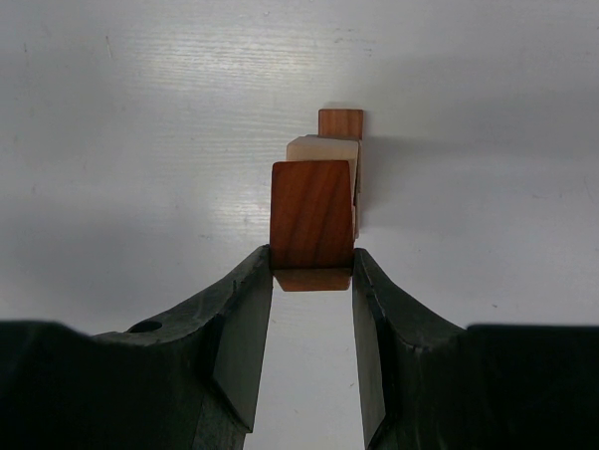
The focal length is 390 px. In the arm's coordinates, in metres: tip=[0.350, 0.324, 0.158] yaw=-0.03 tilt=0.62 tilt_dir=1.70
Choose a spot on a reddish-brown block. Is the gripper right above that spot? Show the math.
Reddish-brown block: at (310, 216)
Spot straight below the gripper: (312, 257)
Offset right in the image: about 0.000 m
Offset up in the image: about 0.017 m
Image right, in the arm's axes = (cos(yaw), sin(yaw)) = (cos(-0.03), sin(-0.03)) = (1.000, -0.030)
Image up, in the arm's axes = (-sin(yaw), cos(yaw)) = (0.030, 1.000)
Move = offset right * image right + offset up * image up = 0.000 * (1.000, -0.030) + 0.017 * (0.030, 1.000) = (0.001, 0.017) m
New position = tip + move = (0.350, 0.324) + (0.001, 0.017) = (0.351, 0.341) m
Length of the move = sqrt(0.001^2 + 0.017^2) = 0.017 m
Lined up (within 0.02 m)? 0.017 < 0.02, so yes
